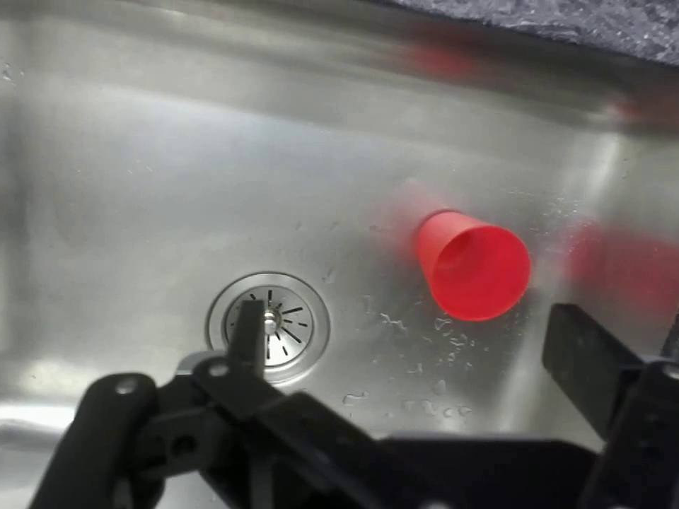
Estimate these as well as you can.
Seen from the camera, of point column 286, row 454 and point column 399, row 206 the further one is point column 399, row 206.
In this image, the depth of the sink floor at column 143, row 176 is roughly 43.7 cm.
In camera coordinates, point column 268, row 358 has a depth of 51.0 cm.
Looking at point column 134, row 416 and point column 477, row 431, what sits nearer the lens is point column 134, row 416.
As the crow flies, the sink floor at column 143, row 176 to point column 134, row 416 is 37.7 cm.
The distance separating point column 449, row 308 and point column 651, row 97 is roughly 20.9 cm.
